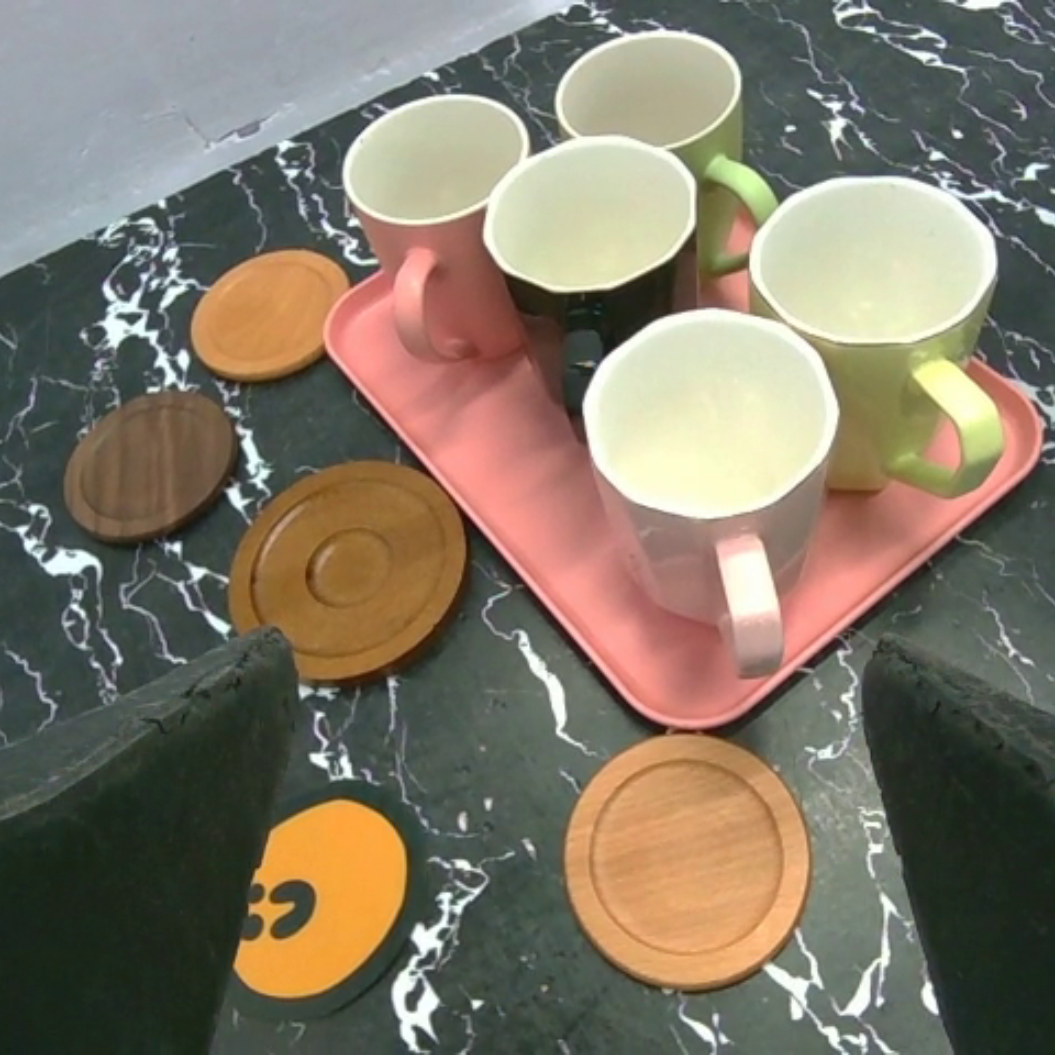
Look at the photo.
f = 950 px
Input: how wide the ringed orange-brown coaster at (689, 836) is? Use centimeters.
Output: About 8.8 cm
Input: Tell me the distance from the viewpoint to the ringed orange-brown coaster at (689, 836). Use centimeters.
Output: About 34.9 cm
